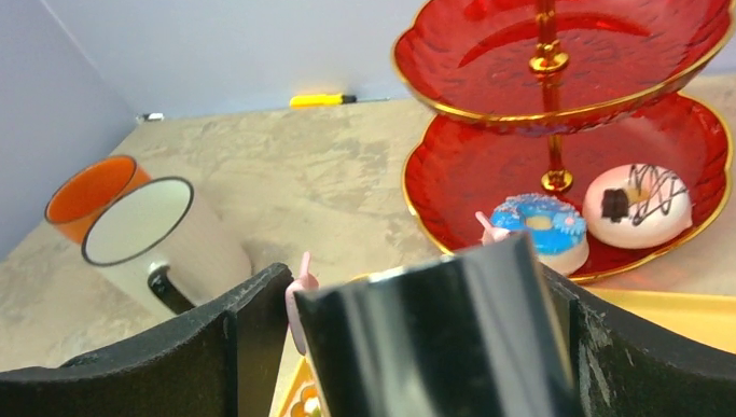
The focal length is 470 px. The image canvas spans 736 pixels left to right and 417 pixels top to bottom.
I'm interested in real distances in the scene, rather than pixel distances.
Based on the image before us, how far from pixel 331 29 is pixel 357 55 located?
0.040m

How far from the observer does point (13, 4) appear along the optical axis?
642 mm

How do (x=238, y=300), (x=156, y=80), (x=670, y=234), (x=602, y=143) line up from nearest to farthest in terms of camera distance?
(x=238, y=300), (x=670, y=234), (x=602, y=143), (x=156, y=80)

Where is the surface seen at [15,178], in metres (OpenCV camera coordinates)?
(-0.448, -0.038, 0.639)

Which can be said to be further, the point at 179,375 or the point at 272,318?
the point at 272,318

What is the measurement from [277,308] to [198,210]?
249 mm

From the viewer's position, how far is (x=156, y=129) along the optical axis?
0.701 meters

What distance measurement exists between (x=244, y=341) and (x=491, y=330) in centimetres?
5.4

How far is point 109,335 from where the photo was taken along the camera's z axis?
427mm

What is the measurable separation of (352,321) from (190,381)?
0.030 metres

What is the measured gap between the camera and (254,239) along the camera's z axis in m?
0.451

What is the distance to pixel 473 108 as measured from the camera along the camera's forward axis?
11.19 inches

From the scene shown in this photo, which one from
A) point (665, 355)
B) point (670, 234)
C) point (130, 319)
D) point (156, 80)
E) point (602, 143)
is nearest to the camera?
point (665, 355)

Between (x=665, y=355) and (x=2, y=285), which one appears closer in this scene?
(x=665, y=355)

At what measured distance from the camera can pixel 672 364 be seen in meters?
0.062

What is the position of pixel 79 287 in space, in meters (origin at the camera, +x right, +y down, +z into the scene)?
(-0.289, 0.080, 0.493)

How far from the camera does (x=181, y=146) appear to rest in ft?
2.093

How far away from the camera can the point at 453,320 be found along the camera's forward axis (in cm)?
8.9

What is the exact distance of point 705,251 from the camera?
28.6 cm

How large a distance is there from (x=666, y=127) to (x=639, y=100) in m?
0.171

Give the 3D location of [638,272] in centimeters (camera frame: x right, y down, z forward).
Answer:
(17.9, 4.2, 29.3)

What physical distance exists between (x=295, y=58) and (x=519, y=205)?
38.5 centimetres

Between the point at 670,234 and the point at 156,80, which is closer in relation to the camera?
the point at 670,234
